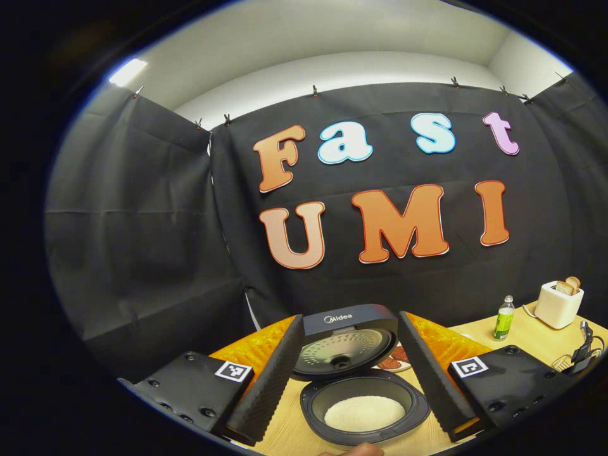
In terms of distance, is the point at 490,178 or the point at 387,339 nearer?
the point at 387,339

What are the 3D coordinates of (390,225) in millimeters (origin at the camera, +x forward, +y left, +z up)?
(719, -327, 10)

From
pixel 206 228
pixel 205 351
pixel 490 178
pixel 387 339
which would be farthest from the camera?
pixel 206 228

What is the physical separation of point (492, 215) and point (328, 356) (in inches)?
31.63

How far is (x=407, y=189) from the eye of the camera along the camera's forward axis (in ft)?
2.248

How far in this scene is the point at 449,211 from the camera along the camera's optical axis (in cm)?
62.1

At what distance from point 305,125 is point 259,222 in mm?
578

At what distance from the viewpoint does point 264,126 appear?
37.32 inches

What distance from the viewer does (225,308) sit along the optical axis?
2.807 ft

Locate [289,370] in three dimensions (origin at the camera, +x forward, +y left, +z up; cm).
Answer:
(9.7, 1.5, -10.0)

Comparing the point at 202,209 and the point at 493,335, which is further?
the point at 202,209

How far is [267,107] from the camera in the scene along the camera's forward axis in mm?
949

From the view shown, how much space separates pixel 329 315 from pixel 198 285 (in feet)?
2.323

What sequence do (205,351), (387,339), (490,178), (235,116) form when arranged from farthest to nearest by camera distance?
(235,116) > (205,351) > (490,178) > (387,339)

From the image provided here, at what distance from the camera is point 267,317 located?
1039 millimetres

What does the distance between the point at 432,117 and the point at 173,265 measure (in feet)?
4.125

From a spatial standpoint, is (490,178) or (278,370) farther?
(490,178)

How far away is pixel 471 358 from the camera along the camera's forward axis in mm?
49

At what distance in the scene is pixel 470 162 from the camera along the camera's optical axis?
0.569m

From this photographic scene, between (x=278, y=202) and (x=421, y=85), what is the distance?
0.963m

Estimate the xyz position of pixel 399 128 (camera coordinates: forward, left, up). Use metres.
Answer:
(0.683, -0.378, 0.478)

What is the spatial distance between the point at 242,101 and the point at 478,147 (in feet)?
4.714

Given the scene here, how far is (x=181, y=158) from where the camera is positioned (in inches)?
32.09
